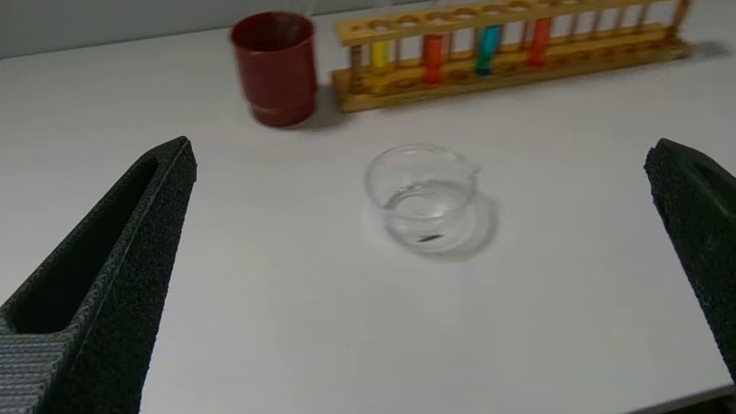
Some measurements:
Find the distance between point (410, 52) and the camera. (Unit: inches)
The z-distance from the camera to point (410, 52) is 25.5 in.
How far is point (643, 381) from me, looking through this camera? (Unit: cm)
From where the picture was taken, point (643, 381) is about 38.1 cm away.
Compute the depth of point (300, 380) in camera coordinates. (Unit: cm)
Point (300, 380) sits 39.2 cm from the camera.
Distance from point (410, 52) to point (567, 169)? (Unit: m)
Point (567, 169) and point (410, 52) sit about 0.231 m from each other.
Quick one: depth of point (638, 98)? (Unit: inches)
Measured from the camera, point (638, 98) is 23.2 in away.
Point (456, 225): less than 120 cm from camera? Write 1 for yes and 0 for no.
1
